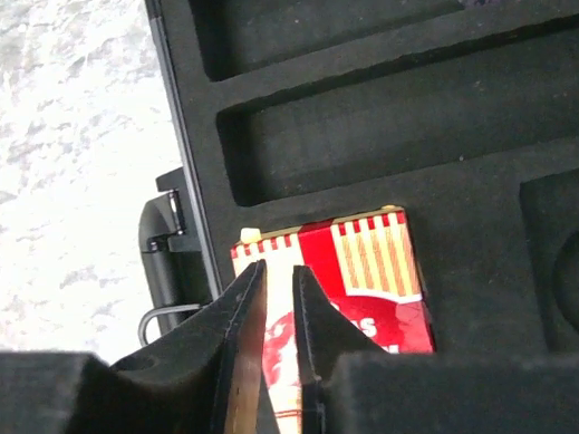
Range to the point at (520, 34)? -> Estimated at 17.3 cm.
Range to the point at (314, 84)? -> Estimated at 18.9 cm.
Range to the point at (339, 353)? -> Estimated at 8.0 cm.
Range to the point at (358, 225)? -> Estimated at 17.8 cm.
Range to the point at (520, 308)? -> Estimated at 17.6 cm.
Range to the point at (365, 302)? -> Estimated at 18.0 cm.
